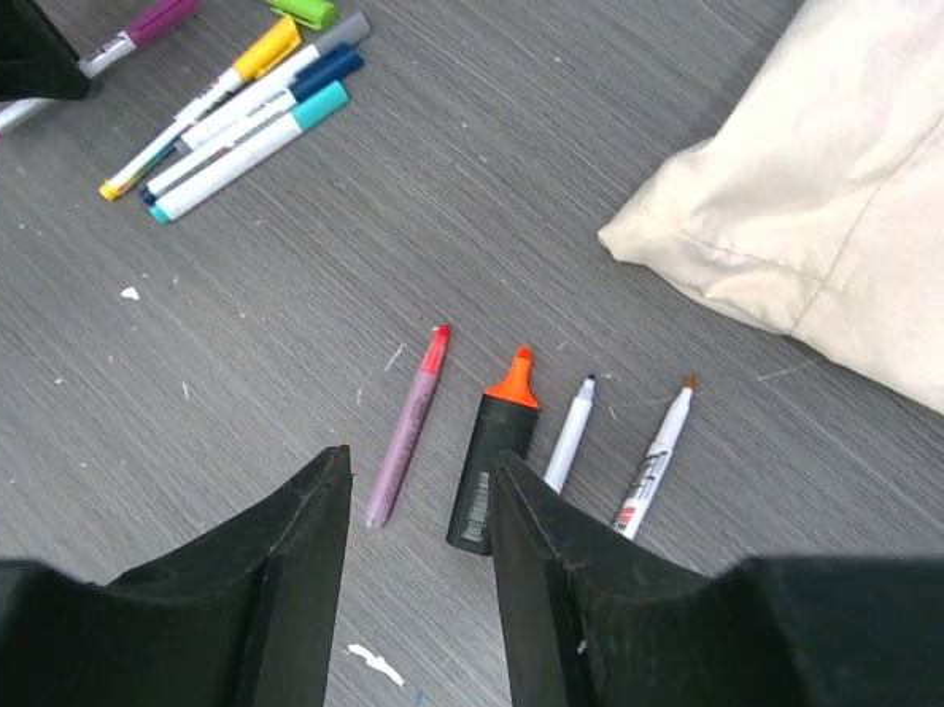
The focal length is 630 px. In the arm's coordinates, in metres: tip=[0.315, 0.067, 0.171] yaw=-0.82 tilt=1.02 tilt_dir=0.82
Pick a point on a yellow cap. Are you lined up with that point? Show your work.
Yellow cap: pixel (282, 40)
Spot straight below the gripper: (458, 470)
Error right in the picture ≈ -0.091 m
Error up in the picture ≈ 0.227 m
Picture right, in the arm's axes = (cos(yaw), sin(yaw)) = (cos(-0.82), sin(-0.82)) = (0.682, -0.731)
Picture up, in the arm's axes = (-sin(yaw), cos(yaw)) = (0.731, 0.682)
Move = error right * picture right + error up * picture up = -0.091 * (0.682, -0.731) + 0.227 * (0.731, 0.682) = (0.104, 0.221) m
Goal = tip + move = (0.315, 0.067) + (0.104, 0.221) = (0.419, 0.288) m
Distance to move = sqrt(0.104^2 + 0.221^2) = 0.244 m
Lined up (within 0.02 m)? 0.244 >= 0.02, so no
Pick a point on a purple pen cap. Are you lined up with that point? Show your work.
Purple pen cap: pixel (147, 32)
Spot straight below the gripper: (458, 470)
Error right in the picture ≈ -0.171 m
Error up in the picture ≈ 0.242 m
Picture right, in the arm's axes = (cos(yaw), sin(yaw)) = (cos(-0.82), sin(-0.82)) = (0.682, -0.731)
Picture up, in the arm's axes = (-sin(yaw), cos(yaw)) = (0.731, 0.682)
Move = error right * picture right + error up * picture up = -0.171 * (0.682, -0.731) + 0.242 * (0.731, 0.682) = (0.060, 0.290) m
Goal = tip + move = (0.315, 0.067) + (0.060, 0.290) = (0.375, 0.357) m
Distance to move = sqrt(0.060^2 + 0.290^2) = 0.296 m
Lined up (within 0.02 m)? 0.296 >= 0.02, so no
